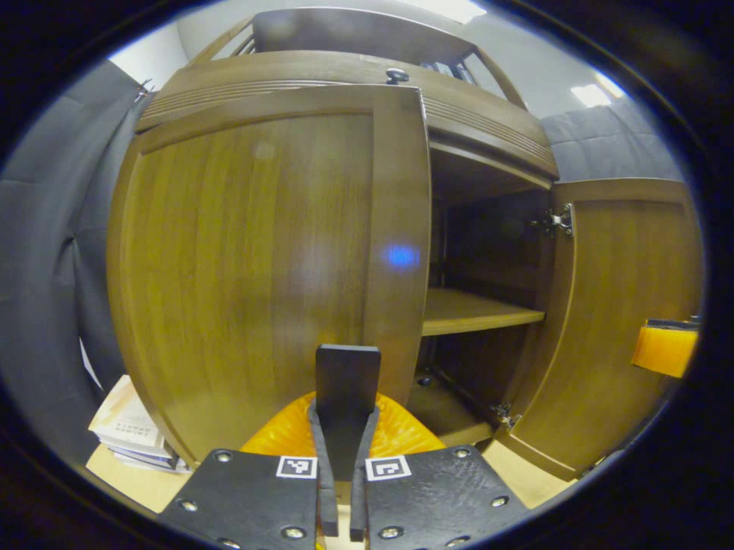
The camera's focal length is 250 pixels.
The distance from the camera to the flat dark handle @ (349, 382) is 4.3 inches.
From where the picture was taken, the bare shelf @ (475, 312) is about 12.8 inches away.
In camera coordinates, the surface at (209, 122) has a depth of 4.7 inches.
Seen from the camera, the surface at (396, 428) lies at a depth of 3.6 inches.
